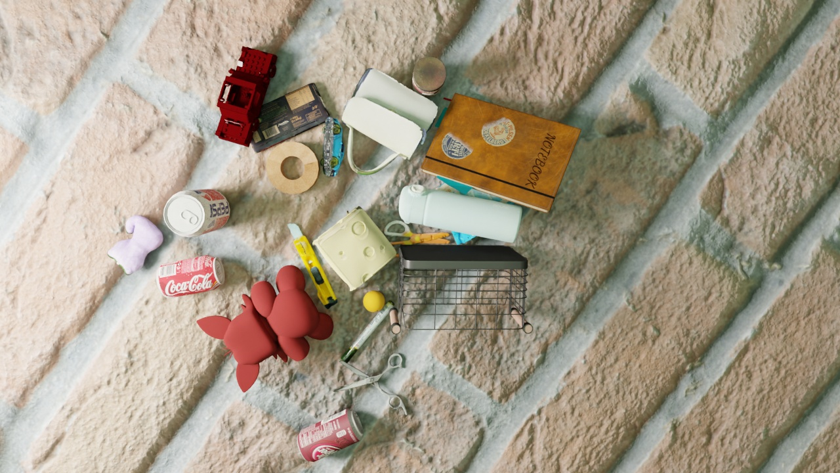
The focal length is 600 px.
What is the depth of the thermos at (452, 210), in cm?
103.4
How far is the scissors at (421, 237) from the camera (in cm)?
112.2
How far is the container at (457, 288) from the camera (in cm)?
105.4
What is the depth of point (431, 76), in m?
1.018
